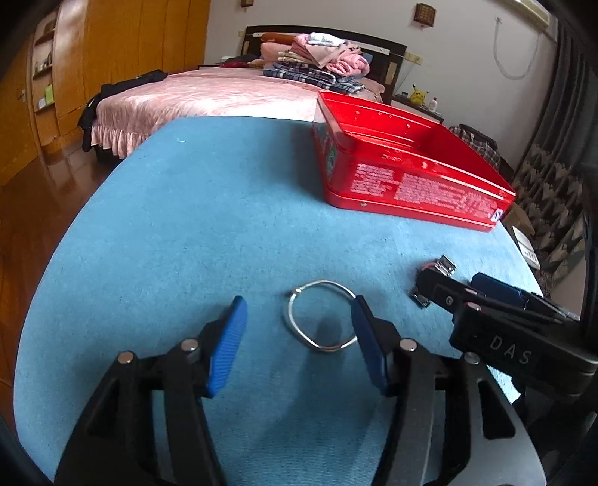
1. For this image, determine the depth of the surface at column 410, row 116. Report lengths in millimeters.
Looks like 328 mm.
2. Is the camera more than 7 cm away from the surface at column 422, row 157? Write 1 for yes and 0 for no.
1
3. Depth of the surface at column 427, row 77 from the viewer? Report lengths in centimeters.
The camera is 151.3 cm from the surface at column 427, row 77.
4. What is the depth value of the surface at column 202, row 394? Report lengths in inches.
About 2.2 in from the camera.
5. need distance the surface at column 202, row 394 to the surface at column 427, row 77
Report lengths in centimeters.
Roughly 253.9 cm.
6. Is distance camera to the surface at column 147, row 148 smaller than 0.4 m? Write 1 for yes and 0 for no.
1
